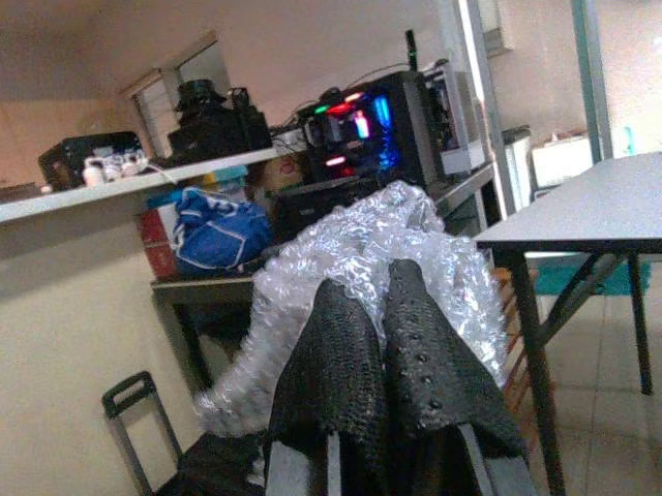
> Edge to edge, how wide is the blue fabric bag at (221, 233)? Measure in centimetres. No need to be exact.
26
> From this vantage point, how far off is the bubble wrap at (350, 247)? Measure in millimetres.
109
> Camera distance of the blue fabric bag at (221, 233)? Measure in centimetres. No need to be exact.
108
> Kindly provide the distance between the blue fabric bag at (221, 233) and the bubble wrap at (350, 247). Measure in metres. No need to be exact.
1.02
